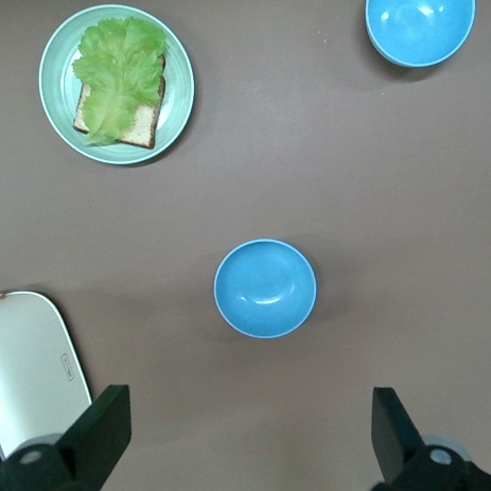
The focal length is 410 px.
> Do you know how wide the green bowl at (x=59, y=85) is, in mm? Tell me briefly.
The real width of the green bowl at (x=59, y=85) is roughly 199 mm.
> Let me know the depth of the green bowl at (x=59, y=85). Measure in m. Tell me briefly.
Along the camera's viewing axis, the green bowl at (x=59, y=85) is 0.541 m out.
